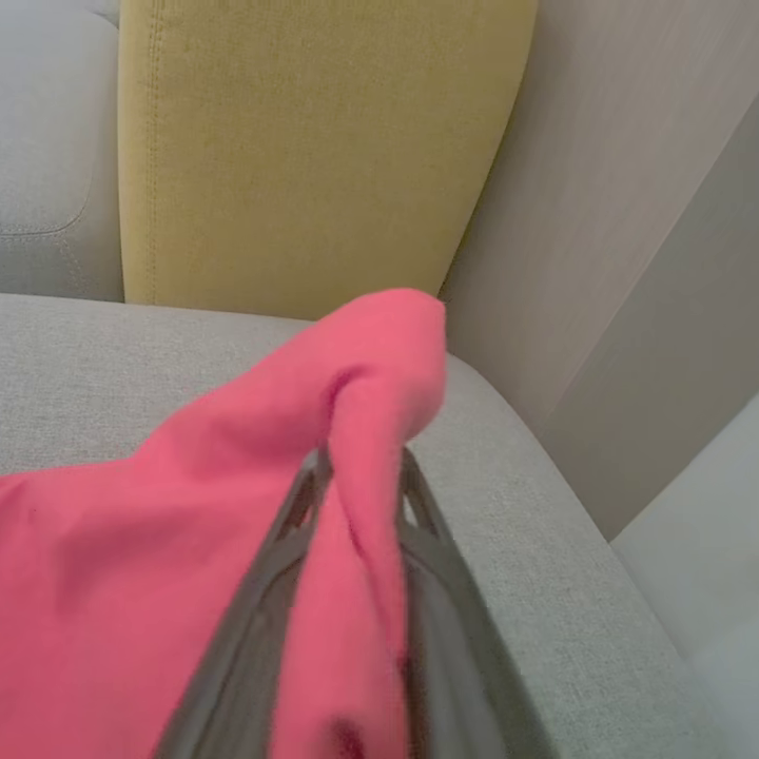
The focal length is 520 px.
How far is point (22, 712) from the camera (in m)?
0.145
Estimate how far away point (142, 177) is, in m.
0.409
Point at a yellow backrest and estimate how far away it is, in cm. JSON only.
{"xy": [311, 138], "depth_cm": 38.9}
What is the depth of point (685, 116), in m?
0.321
